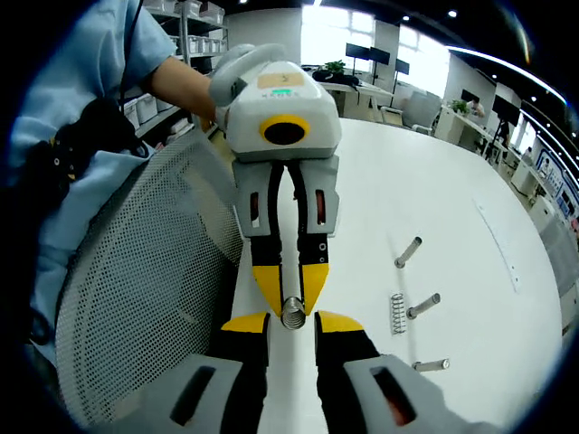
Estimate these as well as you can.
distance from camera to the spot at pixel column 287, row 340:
18.5cm
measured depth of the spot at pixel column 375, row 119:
184.6cm
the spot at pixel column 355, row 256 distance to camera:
25.9cm
